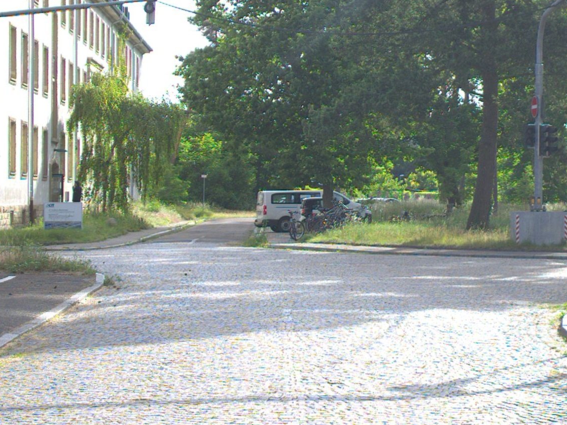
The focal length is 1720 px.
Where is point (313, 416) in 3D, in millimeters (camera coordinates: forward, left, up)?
(12067, -211, -1426)

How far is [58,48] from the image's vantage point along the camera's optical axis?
236 ft

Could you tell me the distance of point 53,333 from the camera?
67.8 ft

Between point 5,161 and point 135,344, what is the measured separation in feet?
136

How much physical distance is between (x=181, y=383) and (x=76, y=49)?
64946 mm

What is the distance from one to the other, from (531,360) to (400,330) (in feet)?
11.2

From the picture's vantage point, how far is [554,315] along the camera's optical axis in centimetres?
2357

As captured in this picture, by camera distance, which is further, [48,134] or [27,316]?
[48,134]

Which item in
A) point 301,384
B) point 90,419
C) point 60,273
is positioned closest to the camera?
point 90,419

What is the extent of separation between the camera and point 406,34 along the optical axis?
180ft

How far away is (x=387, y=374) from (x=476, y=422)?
3246mm

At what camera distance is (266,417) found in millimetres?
12069

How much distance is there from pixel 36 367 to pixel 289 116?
50.2 m

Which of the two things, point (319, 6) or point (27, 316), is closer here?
point (27, 316)

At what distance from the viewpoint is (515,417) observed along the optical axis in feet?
40.0

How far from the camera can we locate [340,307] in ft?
77.4

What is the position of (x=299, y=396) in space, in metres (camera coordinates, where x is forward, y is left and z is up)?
(13.32, -0.12, -1.41)

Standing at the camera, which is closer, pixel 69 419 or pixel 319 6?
pixel 69 419

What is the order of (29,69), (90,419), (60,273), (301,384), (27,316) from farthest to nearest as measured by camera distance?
1. (29,69)
2. (60,273)
3. (27,316)
4. (301,384)
5. (90,419)

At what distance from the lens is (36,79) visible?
65767 mm

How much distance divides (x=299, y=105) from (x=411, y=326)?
45.5 meters

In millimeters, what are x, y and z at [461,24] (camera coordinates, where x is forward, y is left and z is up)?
(51528, -5369, 5604)

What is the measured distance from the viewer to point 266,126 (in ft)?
219
